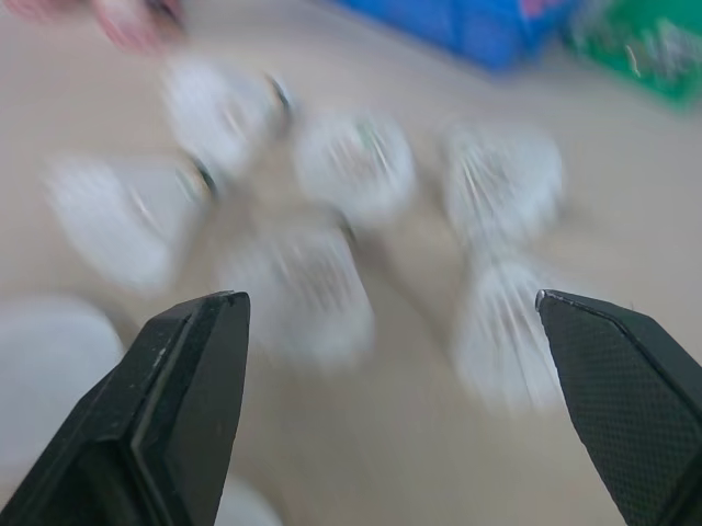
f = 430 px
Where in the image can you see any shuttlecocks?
(352,164)
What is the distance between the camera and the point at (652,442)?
It's about 0.065 m away.
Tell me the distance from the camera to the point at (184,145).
Somewhere near 0.251 m.
